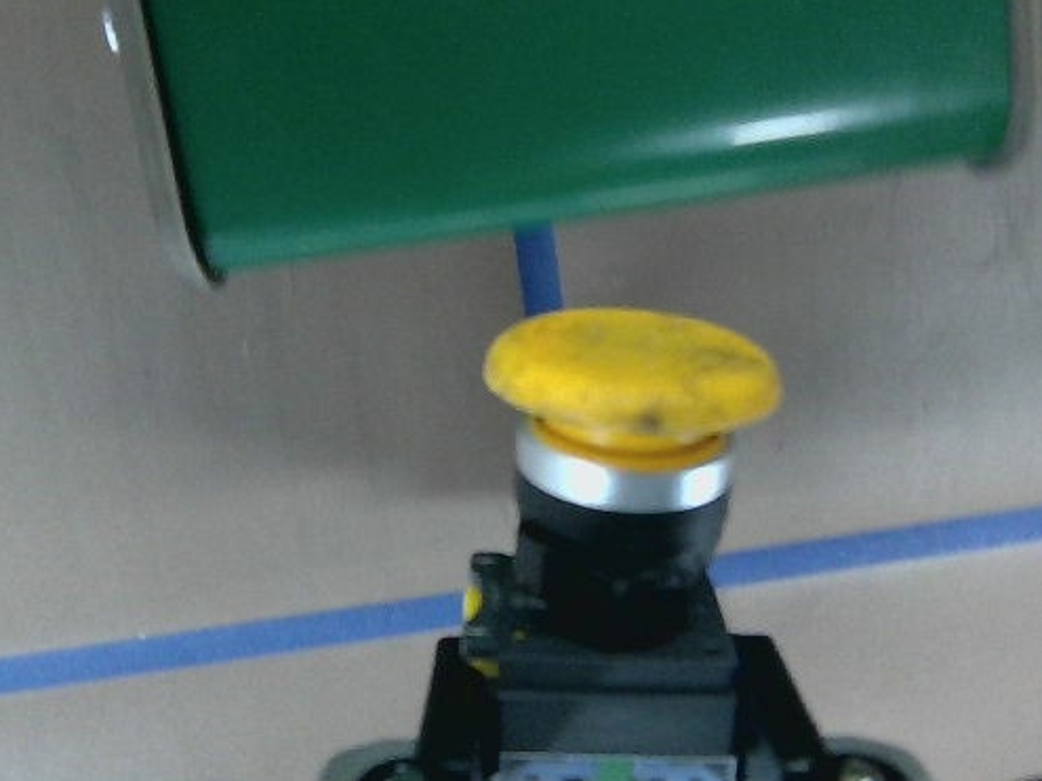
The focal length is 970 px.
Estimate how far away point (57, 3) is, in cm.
23.0
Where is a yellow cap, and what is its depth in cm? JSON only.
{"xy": [619, 384], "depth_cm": 14.4}
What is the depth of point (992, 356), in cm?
25.8
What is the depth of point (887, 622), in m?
0.27
